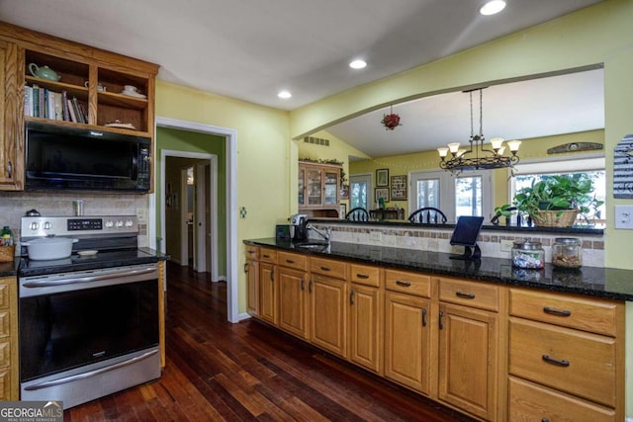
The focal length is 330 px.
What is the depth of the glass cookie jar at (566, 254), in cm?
189.7
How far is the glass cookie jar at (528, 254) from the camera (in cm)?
190.7
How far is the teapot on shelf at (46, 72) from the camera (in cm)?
228.1
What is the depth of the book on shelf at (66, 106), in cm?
234.2
